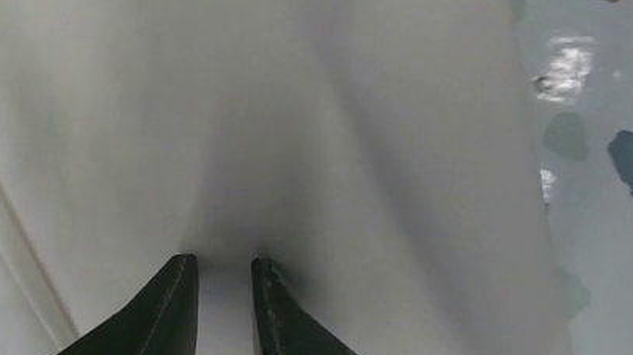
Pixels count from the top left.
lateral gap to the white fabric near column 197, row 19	Left 0.5 cm.
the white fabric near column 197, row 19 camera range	13.0 cm.
